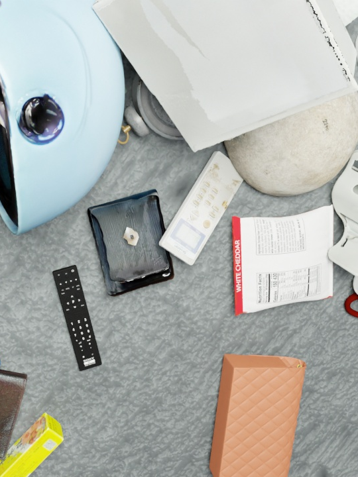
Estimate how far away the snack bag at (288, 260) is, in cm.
78.6
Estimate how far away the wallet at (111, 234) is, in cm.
73.9
